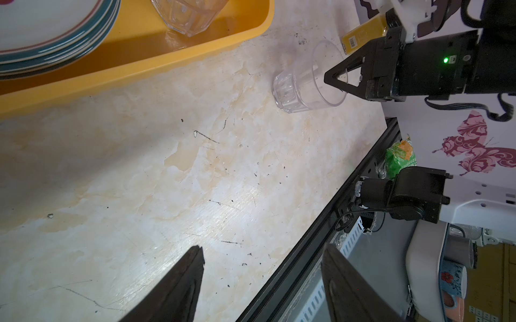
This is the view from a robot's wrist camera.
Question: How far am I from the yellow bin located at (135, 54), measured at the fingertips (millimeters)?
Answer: 224 millimeters

